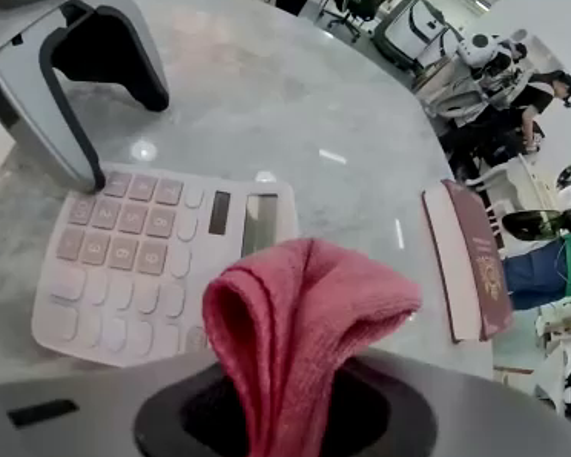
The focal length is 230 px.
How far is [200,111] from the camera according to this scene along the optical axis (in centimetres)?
19.3

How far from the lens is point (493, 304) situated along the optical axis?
233 millimetres

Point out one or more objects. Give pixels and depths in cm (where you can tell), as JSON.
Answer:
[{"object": "pink cloth", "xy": [295, 319]}, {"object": "dark red book", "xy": [471, 258], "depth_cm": 23.8}, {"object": "pale pink calculator", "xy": [134, 264], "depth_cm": 11.4}]

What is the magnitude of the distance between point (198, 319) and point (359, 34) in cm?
364.5

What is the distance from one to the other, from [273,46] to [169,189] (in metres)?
0.293

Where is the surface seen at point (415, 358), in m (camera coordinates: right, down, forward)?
(0.135, 0.138, 0.204)

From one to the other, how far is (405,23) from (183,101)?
3.646m

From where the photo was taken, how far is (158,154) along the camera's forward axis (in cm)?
16.2

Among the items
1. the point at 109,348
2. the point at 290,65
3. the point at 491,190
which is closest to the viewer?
the point at 109,348

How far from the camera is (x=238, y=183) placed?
152mm

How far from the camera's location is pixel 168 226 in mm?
128

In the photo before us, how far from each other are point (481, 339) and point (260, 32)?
0.520 meters

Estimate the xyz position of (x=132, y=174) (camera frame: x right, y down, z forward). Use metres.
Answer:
(-0.100, -0.035, 0.133)

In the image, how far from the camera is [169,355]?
104 mm

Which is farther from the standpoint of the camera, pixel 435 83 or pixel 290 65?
pixel 435 83

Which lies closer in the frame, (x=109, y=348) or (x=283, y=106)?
(x=109, y=348)

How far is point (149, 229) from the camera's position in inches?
4.88

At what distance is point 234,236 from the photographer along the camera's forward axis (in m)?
0.135
